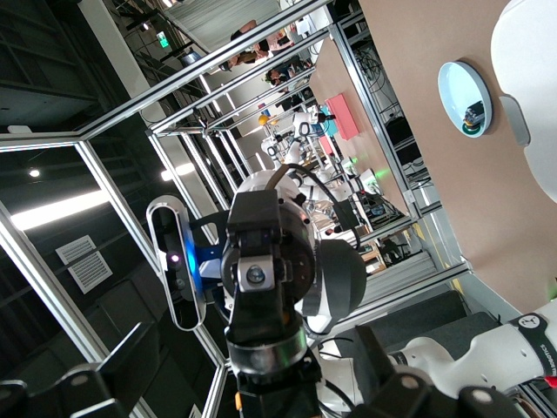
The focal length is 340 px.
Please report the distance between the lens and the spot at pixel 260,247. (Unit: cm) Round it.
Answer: The spot at pixel 260,247 sits about 25cm away.
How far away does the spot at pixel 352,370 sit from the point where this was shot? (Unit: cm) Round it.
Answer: 64cm or so.
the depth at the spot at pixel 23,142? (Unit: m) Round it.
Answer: It's roughly 1.09m from the lens.
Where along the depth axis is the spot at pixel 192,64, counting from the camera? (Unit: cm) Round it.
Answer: I'd say 121cm.
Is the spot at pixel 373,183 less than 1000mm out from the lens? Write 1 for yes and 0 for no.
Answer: 0
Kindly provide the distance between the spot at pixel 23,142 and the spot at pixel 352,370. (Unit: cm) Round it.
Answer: About 120cm apart.
